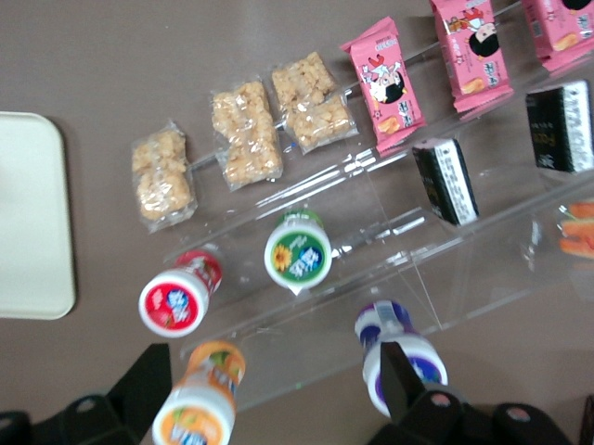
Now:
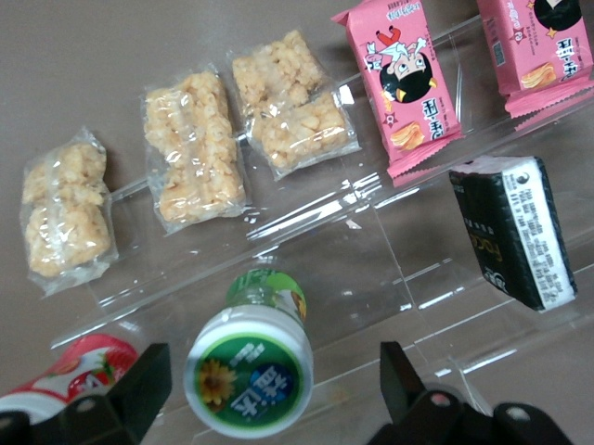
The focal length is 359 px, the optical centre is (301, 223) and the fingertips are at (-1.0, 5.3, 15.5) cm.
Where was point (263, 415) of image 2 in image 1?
[305, 276]
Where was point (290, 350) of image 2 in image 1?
[320, 240]
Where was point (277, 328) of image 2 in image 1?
[313, 229]
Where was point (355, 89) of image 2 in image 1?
[356, 91]
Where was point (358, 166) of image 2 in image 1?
[358, 145]
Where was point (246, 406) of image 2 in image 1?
[297, 271]
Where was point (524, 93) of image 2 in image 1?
[465, 96]
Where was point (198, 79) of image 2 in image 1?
[250, 86]
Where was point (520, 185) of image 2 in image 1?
[445, 155]
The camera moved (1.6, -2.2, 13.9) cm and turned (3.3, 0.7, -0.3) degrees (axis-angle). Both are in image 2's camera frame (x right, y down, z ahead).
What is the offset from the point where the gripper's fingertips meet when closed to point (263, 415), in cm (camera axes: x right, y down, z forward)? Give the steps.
Match in image 1: (305, 276)
Lens distortion: small
Corrected for the turn = (305, 276) rotated by (-3.3, -0.7, 0.3) degrees = (300, 297)
Shift in y = 297 - 415 = -118 px
Pixels from centre = 297 - 223 = 74 px
Depth = (focal length * move down - pixels from centre * move ahead) / shift = (359 * (-2.2) - 74 * 13.9) / (-118) = (-789.8 - 1028.6) / (-118) = -1818.4 / (-118) = 15.4 cm
Right of the camera ~ -1.6 cm
Down from the camera ~ 8.4 cm
From the fingertips = (right, down, depth) - fingertips = (-1.6, 8.4, 15.4) - (-1.0, 5.3, 15.5) = (-0.6, 3.1, -0.1) cm
Is that point where the fingertips would close? no
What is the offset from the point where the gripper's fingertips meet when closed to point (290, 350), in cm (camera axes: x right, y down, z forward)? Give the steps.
Match in image 1: (320, 240)
Lens distortion: small
Corrected for the turn = (320, 240) rotated by (-3.3, -0.7, 0.3) degrees = (316, 261)
Shift in y = 261 - 350 = -89 px
Pixels from centre = 261 - 223 = 38 px
Depth = (focal length * move down - pixels from centre * move ahead) / shift = (359 * (-2.2) - 38 * 13.9) / (-89) = (-789.8 - 528.2) / (-89) = -1318 / (-89) = 14.8 cm
Right of the camera = (x - centre x) * depth / focal length = (290 - 301) * 14.8 / 359 = -0.5 cm
Down from the camera = (y - centre y) * depth / focal length = (350 - 223) * 14.8 / 359 = 5.2 cm
From the fingertips = (right, down, depth) - fingertips = (-0.5, 5.2, 14.8) - (-1.0, 5.3, 15.5) = (0.5, -0.1, -0.7) cm
Is that point where the fingertips would close? yes
